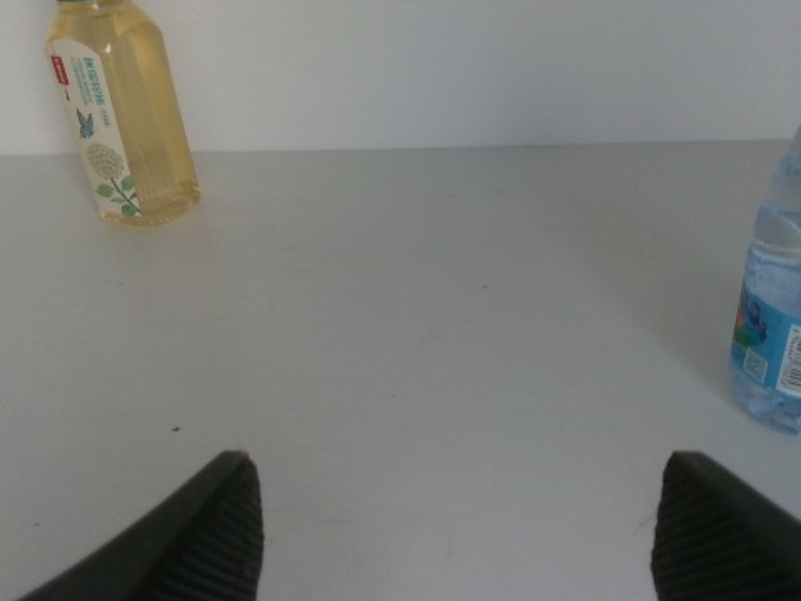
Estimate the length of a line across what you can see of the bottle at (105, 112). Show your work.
Actual size ≈ 7.0 cm
Edge pixels: (68, 122), (175, 96)
Size in the image = √((175 - 68)² + (122 - 96)²) = 110 px
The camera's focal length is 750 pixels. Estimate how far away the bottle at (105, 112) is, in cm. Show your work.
Depth = focal length × actual size / size in the image = 750 × 7.0 / 110 = 47.7 cm
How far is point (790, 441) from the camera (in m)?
0.33
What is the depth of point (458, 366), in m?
0.39
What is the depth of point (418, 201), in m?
0.54
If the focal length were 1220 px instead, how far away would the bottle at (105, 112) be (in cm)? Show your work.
Depth = focal length × actual size / size in the image = 1220 × 7.0 / 110 = 77.6 cm
